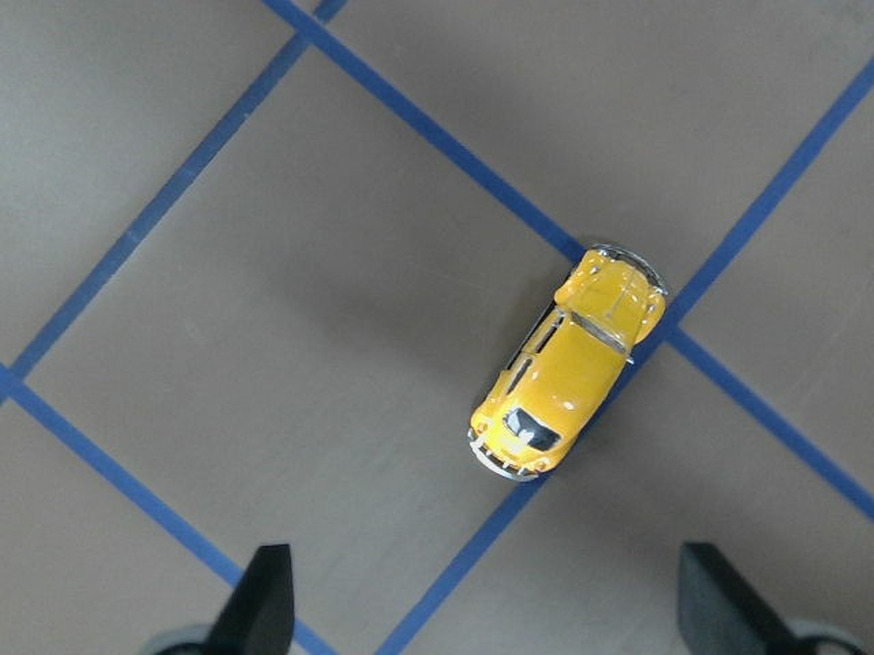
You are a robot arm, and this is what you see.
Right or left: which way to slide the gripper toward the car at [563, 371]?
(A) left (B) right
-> (B)
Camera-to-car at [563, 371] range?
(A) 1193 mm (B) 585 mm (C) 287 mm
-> (C)
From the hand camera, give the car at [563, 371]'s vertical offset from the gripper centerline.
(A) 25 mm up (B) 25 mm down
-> (A)
